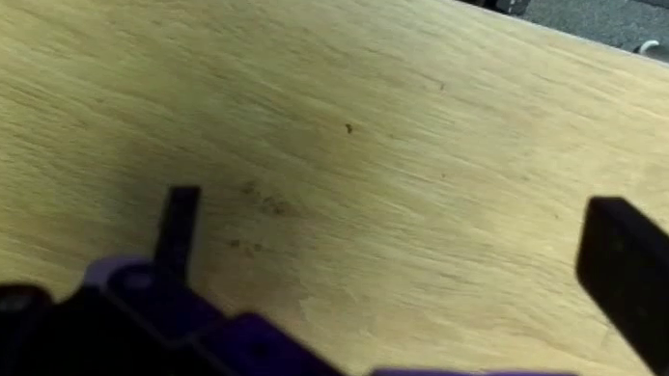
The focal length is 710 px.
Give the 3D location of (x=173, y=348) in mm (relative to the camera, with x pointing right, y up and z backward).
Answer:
(-22, -22, -95)

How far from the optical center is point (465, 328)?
39.0 cm

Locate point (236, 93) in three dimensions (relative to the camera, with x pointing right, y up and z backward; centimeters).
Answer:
(-4.8, 4.6, -33.9)

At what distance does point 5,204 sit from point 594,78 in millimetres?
296

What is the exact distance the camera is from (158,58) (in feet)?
1.081

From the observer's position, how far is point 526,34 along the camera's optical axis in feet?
1.131

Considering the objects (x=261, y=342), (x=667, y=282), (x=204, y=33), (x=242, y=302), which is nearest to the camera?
(x=261, y=342)

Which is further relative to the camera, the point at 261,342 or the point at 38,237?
the point at 38,237

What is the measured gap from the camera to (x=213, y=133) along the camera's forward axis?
1.128ft

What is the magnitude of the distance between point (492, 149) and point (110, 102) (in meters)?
0.189

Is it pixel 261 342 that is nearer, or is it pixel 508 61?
pixel 261 342

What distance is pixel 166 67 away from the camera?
0.331 m

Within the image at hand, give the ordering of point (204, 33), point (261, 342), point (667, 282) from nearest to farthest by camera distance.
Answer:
point (261, 342) → point (667, 282) → point (204, 33)

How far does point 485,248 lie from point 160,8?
0.663ft

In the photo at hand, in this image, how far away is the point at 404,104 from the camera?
13.74 inches

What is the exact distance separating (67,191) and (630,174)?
28.1 cm

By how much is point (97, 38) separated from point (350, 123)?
0.129 meters

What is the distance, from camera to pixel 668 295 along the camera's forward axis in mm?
137

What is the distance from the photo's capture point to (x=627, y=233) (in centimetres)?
14.9

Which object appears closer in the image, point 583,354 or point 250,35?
point 250,35

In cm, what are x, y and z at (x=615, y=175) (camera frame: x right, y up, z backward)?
(13.7, 0.7, -37.1)

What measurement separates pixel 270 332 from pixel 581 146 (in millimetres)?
299

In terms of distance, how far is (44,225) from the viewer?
350 millimetres
